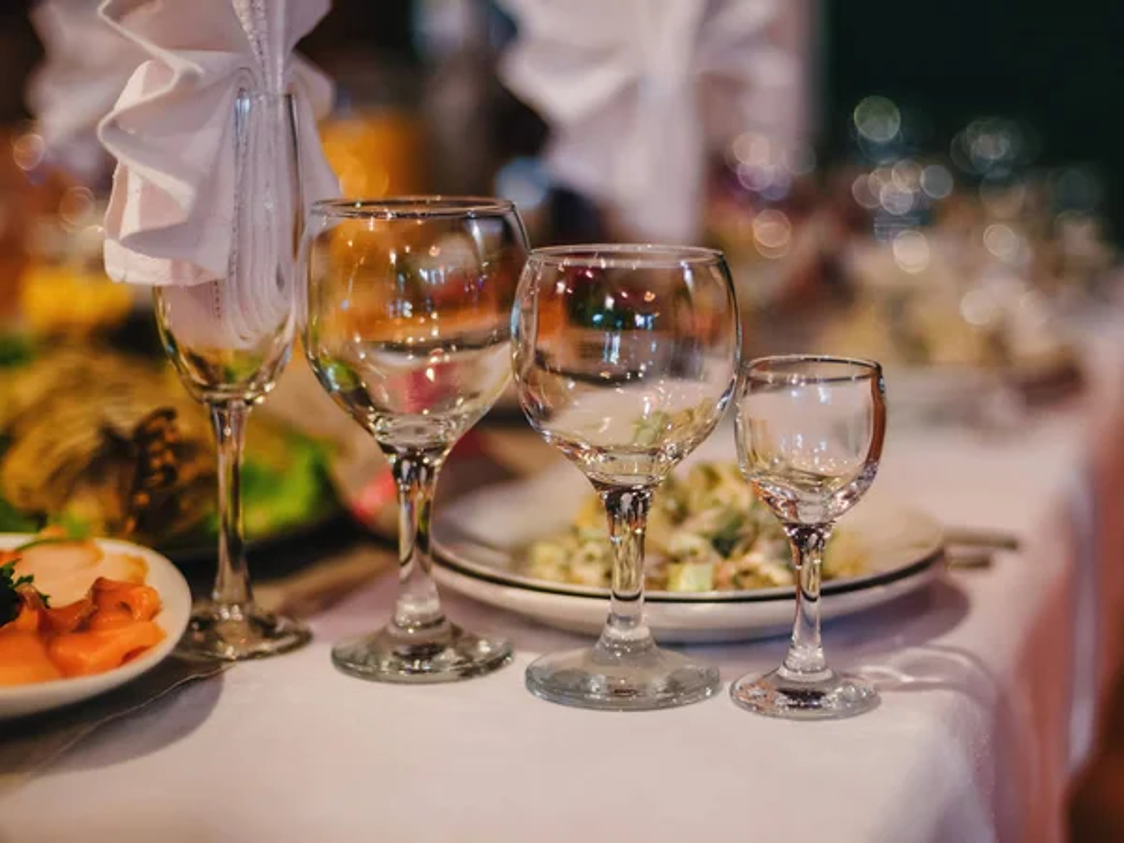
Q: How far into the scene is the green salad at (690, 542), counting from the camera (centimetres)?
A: 82.8 cm
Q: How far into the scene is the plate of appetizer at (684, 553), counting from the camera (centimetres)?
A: 82.5 cm
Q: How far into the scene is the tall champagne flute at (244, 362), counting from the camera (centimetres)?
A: 79.6 cm
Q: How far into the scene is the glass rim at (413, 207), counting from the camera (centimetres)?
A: 76.7 cm
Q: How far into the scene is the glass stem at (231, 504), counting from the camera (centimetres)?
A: 80.6 cm
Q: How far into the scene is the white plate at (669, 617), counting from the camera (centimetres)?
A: 78.1 cm
